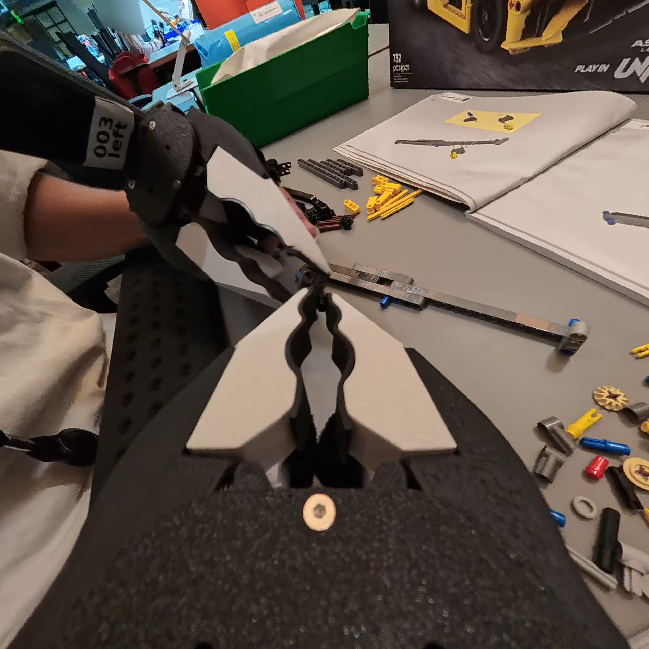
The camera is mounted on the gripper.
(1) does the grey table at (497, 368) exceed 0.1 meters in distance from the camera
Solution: yes
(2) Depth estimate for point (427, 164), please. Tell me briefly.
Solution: 0.307 meters, roughly.
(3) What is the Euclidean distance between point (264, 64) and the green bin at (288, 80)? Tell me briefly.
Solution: Best guess: 0.040 meters.
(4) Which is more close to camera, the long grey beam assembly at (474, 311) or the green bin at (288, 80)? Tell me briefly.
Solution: The long grey beam assembly is nearer the lens.
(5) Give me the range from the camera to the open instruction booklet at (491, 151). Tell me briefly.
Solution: 0.285 meters.
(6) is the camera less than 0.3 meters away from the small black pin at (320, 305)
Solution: yes
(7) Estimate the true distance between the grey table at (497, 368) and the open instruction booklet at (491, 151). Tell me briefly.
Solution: Around 0.250 meters, point to point.
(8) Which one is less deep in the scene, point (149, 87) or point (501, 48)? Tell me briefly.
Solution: It's point (501, 48).
